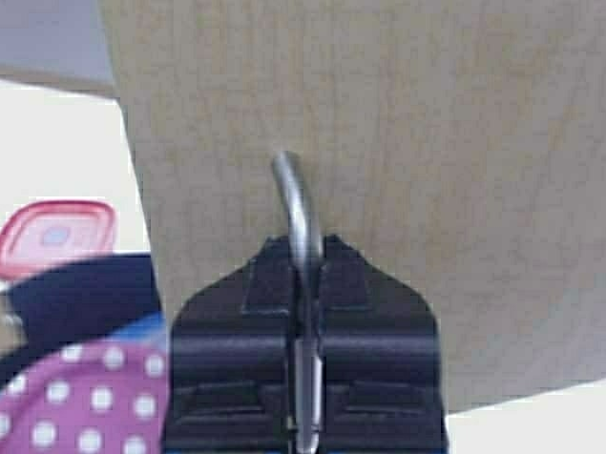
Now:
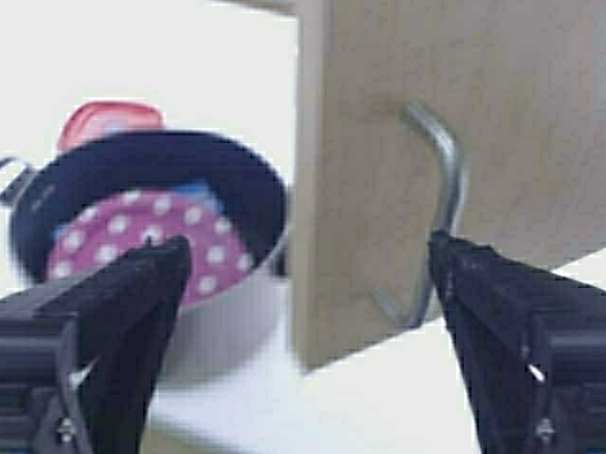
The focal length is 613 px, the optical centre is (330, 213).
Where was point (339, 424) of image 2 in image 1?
out of view
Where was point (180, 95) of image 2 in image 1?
[133, 188]
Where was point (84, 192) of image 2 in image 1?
[10, 351]
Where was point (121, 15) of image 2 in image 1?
[56, 100]
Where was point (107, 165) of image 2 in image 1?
[39, 313]
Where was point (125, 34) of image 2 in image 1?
[63, 122]
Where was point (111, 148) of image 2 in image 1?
[42, 290]
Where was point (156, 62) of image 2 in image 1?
[102, 151]
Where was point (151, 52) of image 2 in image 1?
[95, 141]
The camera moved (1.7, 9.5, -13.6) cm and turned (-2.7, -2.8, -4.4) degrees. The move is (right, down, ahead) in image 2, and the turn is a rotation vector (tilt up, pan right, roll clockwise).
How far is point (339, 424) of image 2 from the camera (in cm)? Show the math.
Match in image 1: out of view, so can't triangulate
Depth ≈ 58.2 cm
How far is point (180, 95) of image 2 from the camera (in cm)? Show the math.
Match in image 1: (133, 188)
Lens distortion: small
Without the rotation = (133, 188) rotated by (2.7, 2.8, 4.4) degrees = (168, 146)
Parallax in y = 146 - 95 = 51 px
Pixels from centre = 146 - 213 = -67 px
Depth = (focal length · move down - pixels from centre · move ahead) / parallax = (613 · 9.5 - (-67) · (-13.6)) / 51 = (5823.5 - 911.2) / 51 = 4912.3 / 51 = 96.3 cm
